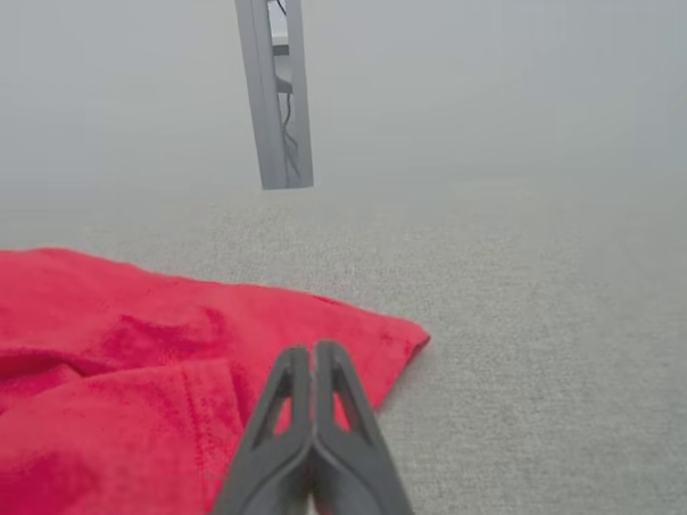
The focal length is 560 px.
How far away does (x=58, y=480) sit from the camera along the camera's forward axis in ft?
0.52

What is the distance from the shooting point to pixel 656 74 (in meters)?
0.69

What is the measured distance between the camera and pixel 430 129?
736 mm

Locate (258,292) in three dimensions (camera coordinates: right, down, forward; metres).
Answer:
(-0.041, 0.017, 0.265)

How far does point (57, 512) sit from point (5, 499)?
0.02 m

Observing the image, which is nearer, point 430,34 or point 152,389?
point 152,389

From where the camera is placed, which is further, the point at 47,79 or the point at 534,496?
the point at 47,79

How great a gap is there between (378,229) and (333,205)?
0.06m

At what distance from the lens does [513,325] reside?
26.8 cm

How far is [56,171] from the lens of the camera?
2.547 ft

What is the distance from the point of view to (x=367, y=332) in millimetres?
244

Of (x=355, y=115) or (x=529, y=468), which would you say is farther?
(x=355, y=115)

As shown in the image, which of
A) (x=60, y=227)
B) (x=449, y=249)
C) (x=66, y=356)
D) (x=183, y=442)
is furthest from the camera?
(x=60, y=227)

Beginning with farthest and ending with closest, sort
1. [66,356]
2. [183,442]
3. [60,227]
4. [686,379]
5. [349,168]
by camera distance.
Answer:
1. [349,168]
2. [60,227]
3. [686,379]
4. [66,356]
5. [183,442]

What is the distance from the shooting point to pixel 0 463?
0.16 metres

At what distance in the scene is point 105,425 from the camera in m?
0.17

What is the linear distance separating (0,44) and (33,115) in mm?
89

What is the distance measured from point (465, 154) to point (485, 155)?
0.02 metres

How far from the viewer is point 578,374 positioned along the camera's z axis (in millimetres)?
237

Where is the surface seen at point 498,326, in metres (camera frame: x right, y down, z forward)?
(0.072, 0.033, 0.266)

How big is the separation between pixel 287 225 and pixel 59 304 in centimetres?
15.5

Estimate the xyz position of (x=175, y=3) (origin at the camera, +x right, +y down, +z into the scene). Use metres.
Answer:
(-0.197, -0.294, 0.670)

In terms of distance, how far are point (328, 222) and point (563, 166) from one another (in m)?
0.47
